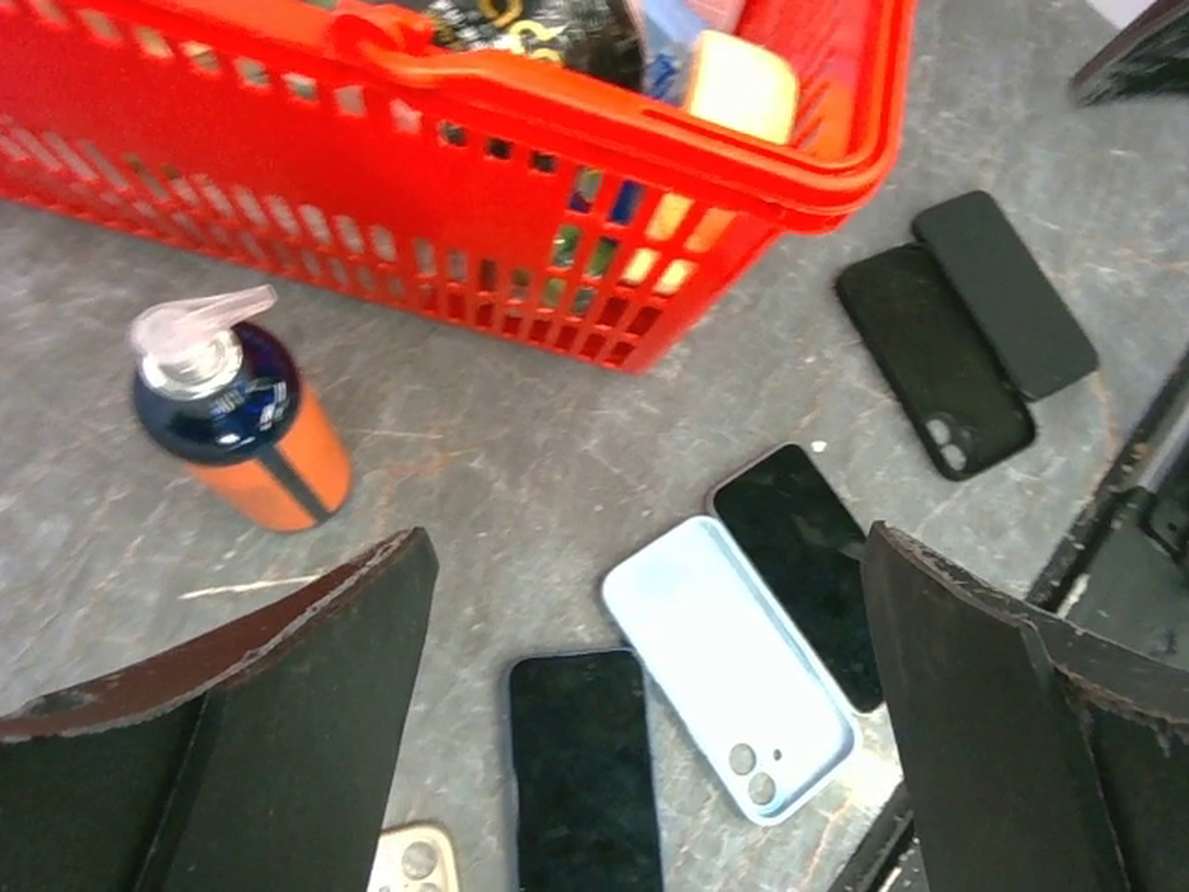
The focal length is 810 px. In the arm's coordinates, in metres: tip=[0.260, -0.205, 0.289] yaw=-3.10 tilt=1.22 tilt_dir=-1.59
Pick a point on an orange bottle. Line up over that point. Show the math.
Orange bottle: at (227, 407)
Where the gripper would land: (561, 663)
Error right in the image ≈ -0.125 m
Error up in the image ≈ 0.071 m
Image right, in the arm's axes = (cos(yaw), sin(yaw)) = (cos(-3.10), sin(-3.10)) = (-0.999, -0.042)
Image up, in the arm's axes = (-sin(yaw), cos(yaw)) = (0.042, -0.999)
Move = error right × image right + error up × image up = -0.125 × (-0.999, -0.042) + 0.071 × (0.042, -0.999) = (0.128, -0.066) m
Goal = tip + move = (0.260, -0.205) + (0.128, -0.066) = (0.388, -0.271) m
Distance to move = √(0.128² + (-0.066)²) = 0.144 m
Lined up before moving (within 0.02 m)? 0.144 ≥ 0.02, so no
